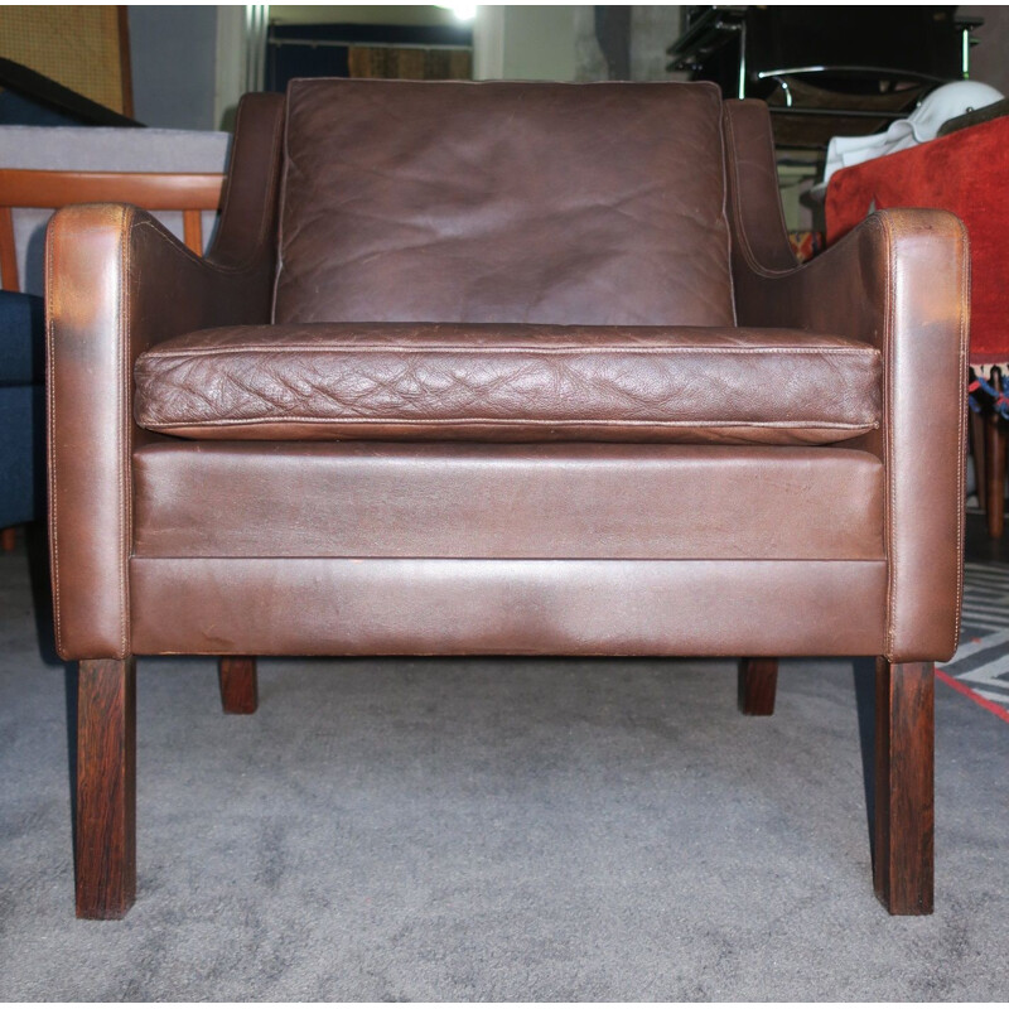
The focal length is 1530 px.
The brown leather armchair is how far from the camera?
Options: 118.8 cm | 195.0 cm
Answer: 118.8 cm
how long the chair base panel @ column 508, row 608 is?
Options: 231.1 cm | 58.1 cm | 115.8 cm
Answer: 58.1 cm
How long is the leather back cushion @ column 502, row 204 at its longest point?
Options: 48.2 cm | 100.8 cm
Answer: 48.2 cm
How long would a straight line from the leather seat cushion @ column 508, row 384 to the leather back cushion @ column 502, row 204 be?
Options: 97.4 cm | 167.9 cm | 32.8 cm | 56.5 cm
Answer: 56.5 cm
Find the bigger object: the brown leather armchair or the leather seat cushion @ column 508, row 384.
Options: the brown leather armchair | the leather seat cushion
Answer: the brown leather armchair
Nearer to camera: the chair base panel @ column 508, row 608, or the leather back cushion @ column 502, row 204?
Options: the chair base panel | the leather back cushion
Answer: the chair base panel
